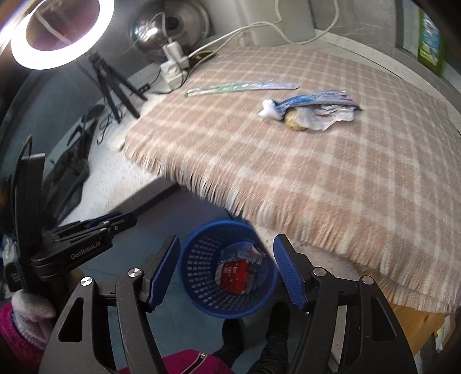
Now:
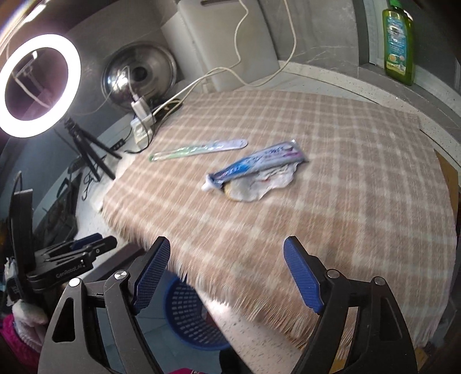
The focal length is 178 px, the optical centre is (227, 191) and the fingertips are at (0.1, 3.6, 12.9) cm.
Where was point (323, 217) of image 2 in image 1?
[386, 155]
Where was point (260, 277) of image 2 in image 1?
[344, 201]
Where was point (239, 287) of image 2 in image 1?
[323, 213]
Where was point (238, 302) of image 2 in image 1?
[324, 231]
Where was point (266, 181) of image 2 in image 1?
[328, 117]
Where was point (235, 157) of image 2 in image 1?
[288, 95]
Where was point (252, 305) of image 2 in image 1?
[343, 233]
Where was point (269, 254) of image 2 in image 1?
[346, 181]
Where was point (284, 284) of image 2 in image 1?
[369, 210]
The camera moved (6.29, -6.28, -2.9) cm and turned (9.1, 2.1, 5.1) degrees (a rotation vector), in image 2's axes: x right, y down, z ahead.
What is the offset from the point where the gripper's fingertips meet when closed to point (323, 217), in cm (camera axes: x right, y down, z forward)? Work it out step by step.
Match in image 1: (386, 155)
Lens distortion: too large to triangulate
Depth ≈ 17.9 cm
Right of the camera ≈ 10.9 cm
Down from the camera ≈ 3.0 cm
Offset = (right, down, depth) − fingertips = (10.9, 3.0, 17.9) − (0.1, 3.6, 12.9) = (10.8, -0.6, 5.0) cm
Would the fingertips close on that exact spot? no
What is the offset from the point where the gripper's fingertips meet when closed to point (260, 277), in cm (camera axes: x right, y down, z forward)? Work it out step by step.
Match in image 1: (344, 201)
Lens distortion: too large to triangulate
Depth ≈ 15.6 cm
Right of the camera ≈ 3.2 cm
Down from the camera ≈ 8.4 cm
Offset = (right, down, depth) − fingertips = (3.2, 8.4, 15.6) − (0.1, 3.6, 12.9) = (3.1, 4.8, 2.7) cm
Would the fingertips close on that exact spot? no
